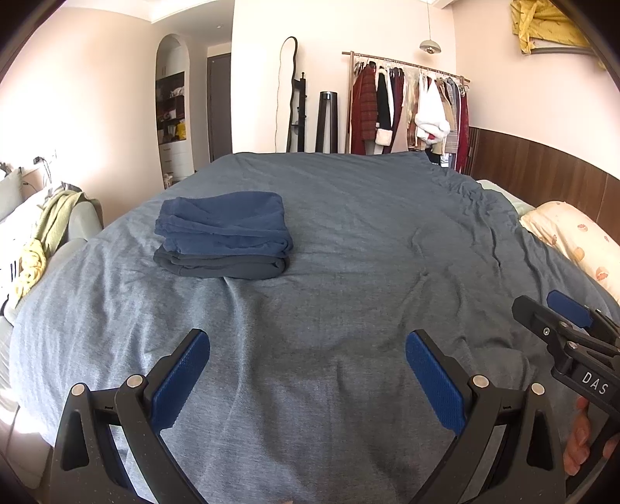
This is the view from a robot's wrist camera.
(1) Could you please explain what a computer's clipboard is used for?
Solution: It temporarily holds copied or cut data so that it can be pasted elsewhere.
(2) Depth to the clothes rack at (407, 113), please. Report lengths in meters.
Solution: Depth: 1.359 m.
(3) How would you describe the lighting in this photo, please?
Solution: Bright and fairly even.
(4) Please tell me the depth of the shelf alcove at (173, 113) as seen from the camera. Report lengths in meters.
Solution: Somewhere near 2.796 m.
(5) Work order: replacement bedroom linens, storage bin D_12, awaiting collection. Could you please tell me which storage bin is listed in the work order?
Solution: The storage bin listed is D_12.
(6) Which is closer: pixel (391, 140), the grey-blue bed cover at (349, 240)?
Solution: The grey-blue bed cover at (349, 240) is the nearer one.
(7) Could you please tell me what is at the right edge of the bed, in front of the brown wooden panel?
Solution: It is a pale peach pillow with a printed pattern.
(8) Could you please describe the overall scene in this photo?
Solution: The photo shows a bedroom seen past dark gripper jaws with blue pads, with a large bed in the middle. Folded fabric rests on the bed, and garments hang along the far wall. Other belongings are scattered around the edges of the room.
